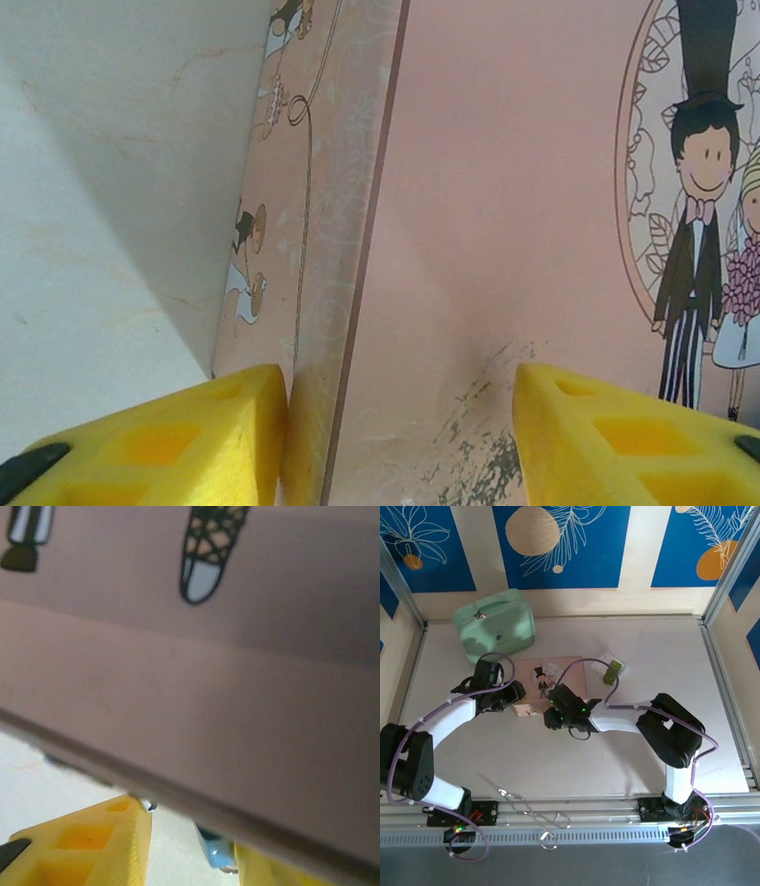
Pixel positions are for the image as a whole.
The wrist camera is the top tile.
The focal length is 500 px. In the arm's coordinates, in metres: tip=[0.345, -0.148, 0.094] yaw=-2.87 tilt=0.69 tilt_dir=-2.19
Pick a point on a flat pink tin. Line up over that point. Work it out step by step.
Flat pink tin: pixel (517, 157)
Going straight down, the gripper lands at: (400, 389)
Offset right in the picture ≈ 0.018 m
Offset up in the picture ≈ 0.044 m
Picture right, in the arm's axes = (cos(yaw), sin(yaw)) = (cos(-2.87), sin(-2.87)) = (-0.963, -0.268)
Picture up, in the arm's axes = (-sin(yaw), cos(yaw)) = (0.268, -0.963)
Move = offset right * picture right + offset up * picture up = 0.018 * (-0.963, -0.268) + 0.044 * (0.268, -0.963) = (-0.006, -0.047) m
Goal = tip + move = (0.345, -0.148) + (-0.006, -0.047) = (0.339, -0.195) m
Distance to move = sqrt((-0.006)^2 + (-0.047)^2) = 0.047 m
Already lined up (within 0.02 m)? 0.047 >= 0.02, so no
